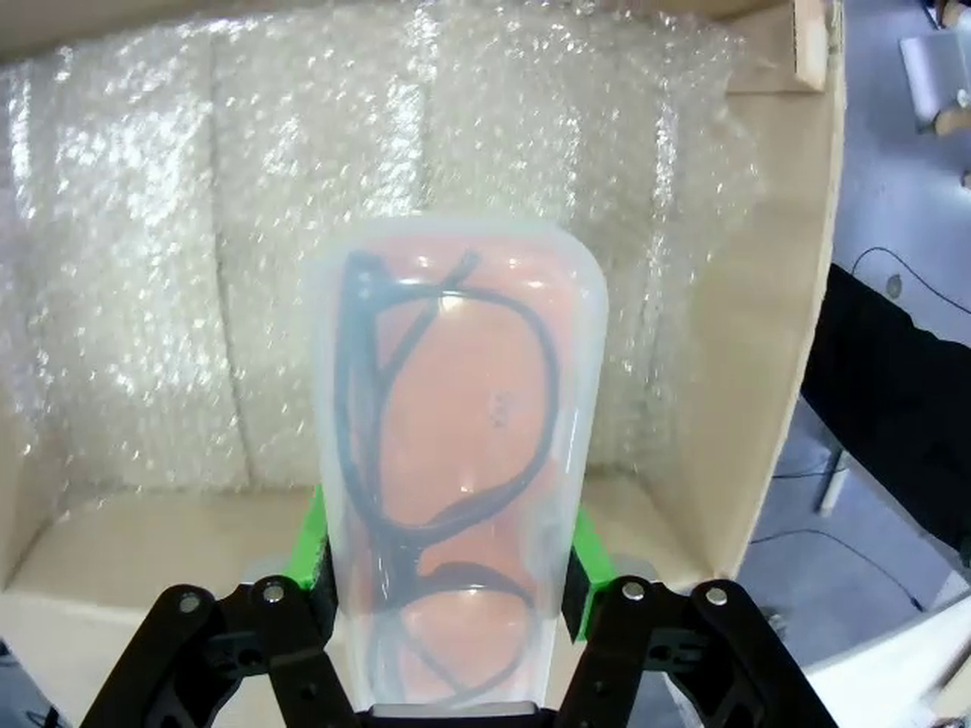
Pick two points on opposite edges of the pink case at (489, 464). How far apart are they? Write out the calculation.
True span ≈ 5.6 cm
Edge pixels: (322, 459), (583, 467)
Span in the image = √((583 - 322)² + (467 - 459)²) = 261 px
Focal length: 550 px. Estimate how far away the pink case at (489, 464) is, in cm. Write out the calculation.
Distance from the camera = focal length · true span / span in the image = 550 · 5.6 / 261 = 11.8 cm
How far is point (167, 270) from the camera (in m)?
0.23
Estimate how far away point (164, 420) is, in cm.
25.7
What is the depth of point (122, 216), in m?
0.21
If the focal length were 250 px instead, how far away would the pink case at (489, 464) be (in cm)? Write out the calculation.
Distance from the camera = focal length · true span / span in the image = 250 · 5.6 / 261 = 5.4 cm
